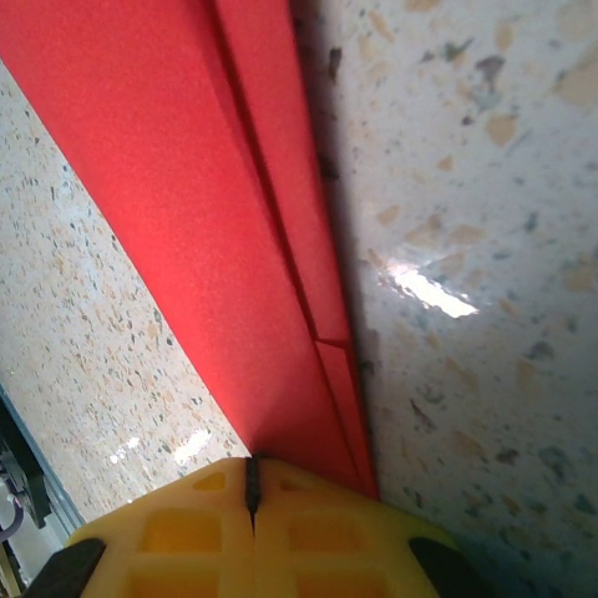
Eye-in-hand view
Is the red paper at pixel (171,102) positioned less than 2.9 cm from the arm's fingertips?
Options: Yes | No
No
